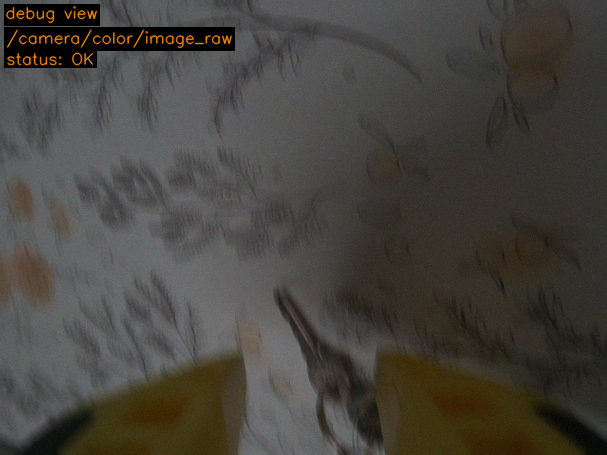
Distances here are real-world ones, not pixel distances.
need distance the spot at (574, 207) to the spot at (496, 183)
0.7 inches
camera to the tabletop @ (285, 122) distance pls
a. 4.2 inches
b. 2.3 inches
a.
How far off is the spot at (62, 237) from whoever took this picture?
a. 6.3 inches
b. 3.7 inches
a.
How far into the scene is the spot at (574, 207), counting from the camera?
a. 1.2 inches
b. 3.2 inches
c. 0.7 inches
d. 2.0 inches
b.
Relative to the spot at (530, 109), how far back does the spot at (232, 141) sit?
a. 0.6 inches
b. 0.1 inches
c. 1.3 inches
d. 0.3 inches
c.
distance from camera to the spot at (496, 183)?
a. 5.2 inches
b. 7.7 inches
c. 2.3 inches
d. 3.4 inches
d.
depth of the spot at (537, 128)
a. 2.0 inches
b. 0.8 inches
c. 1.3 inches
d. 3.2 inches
d.
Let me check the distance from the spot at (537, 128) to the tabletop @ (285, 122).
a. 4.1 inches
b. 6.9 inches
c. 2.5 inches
c.
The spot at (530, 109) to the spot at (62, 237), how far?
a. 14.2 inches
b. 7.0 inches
b.
